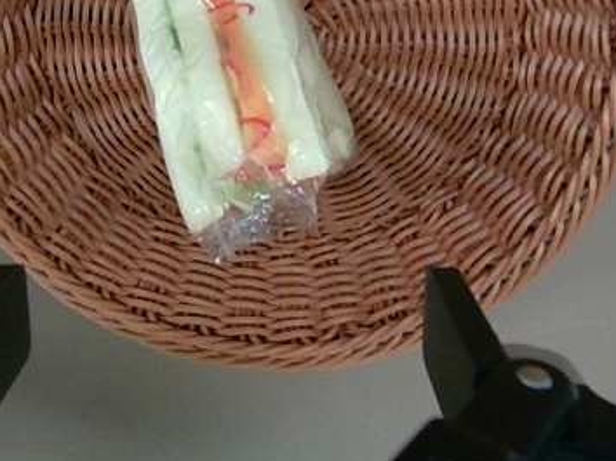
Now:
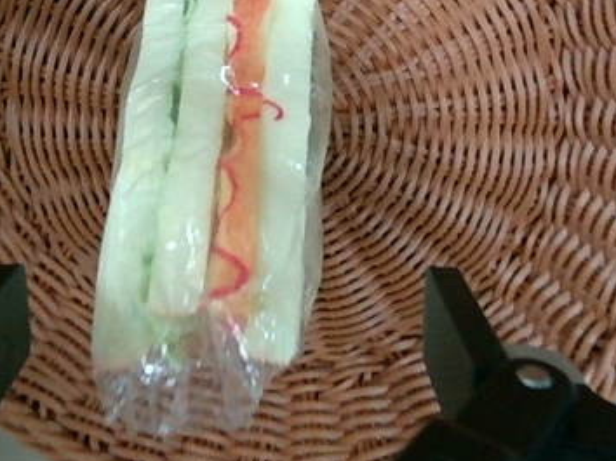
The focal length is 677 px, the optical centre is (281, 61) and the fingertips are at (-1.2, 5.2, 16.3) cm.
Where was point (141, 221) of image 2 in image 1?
[182, 124]
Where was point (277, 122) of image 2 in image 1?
[251, 15]
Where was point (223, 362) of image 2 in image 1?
[279, 190]
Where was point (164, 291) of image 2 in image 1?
[216, 159]
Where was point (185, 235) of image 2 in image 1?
[211, 113]
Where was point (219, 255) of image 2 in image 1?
[246, 122]
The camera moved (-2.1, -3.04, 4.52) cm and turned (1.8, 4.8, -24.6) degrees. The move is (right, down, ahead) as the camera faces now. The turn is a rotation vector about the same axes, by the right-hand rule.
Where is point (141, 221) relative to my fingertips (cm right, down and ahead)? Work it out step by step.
In image 1: (182, 124)
Lens distortion: small
Corrected for the turn = (182, 124) rotated by (-1.8, -4.8, 24.6) degrees = (102, 86)
Parallax in y = 86 − 221 = -135 px
Pixels from centre = 86 − 61 = 25 px
Depth = (focal length × move down − pixels from centre × move ahead) / parallax = (677 × (-3.04) − 25 × 4.52) / (-135) = (-2058.08 − 113) / (-135) = -2171.08 / (-135) = 16.1 cm
Right of the camera = (x − centre x) × depth / focal length = (141 − 281) × 16.1 / 677 = -3.3 cm
Down from the camera = (y − centre y) × depth / focal length = (221 − 61) × 16.1 / 677 = 3.8 cm
From the fingertips = (right, down, depth) − fingertips = (-3.3, 3.8, 16.1) − (-1.2, 5.2, 16.3) = (-2.1, -1.4, -0.2) cm
Between the fingers? maybe
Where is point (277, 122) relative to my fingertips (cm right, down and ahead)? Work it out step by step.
In image 1: (251, 15)
Lens distortion: small
Corrected for the turn = (251, 15) rotated by (-1.8, -4.8, 24.6) degrees = (213, 15)
Parallax in y = 15 − 122 = -107 px
Pixels from centre = 15 − 61 = -46 px
Depth = (focal length × move down − pixels from centre × move ahead) / parallax = (677 × (-3.04) − (-46) × 4.52) / (-107) = (-2058.08 − (-207.92)) / (-107) = -1850.16 / (-107) = 17.3 cm
Right of the camera = (x − centre x) × depth / focal length = (277 − 281) × 17.3 / 677 = -0.1 cm
Down from the camera = (y − centre y) × depth / focal length = (122 − 61) × 17.3 / 677 = 1.6 cm
From the fingertips = (right, down, depth) − fingertips = (-0.1, 1.6, 17.3) − (-1.2, 5.2, 16.3) = (1.1, -3.6, 1.0) cm
Between the fingers? no
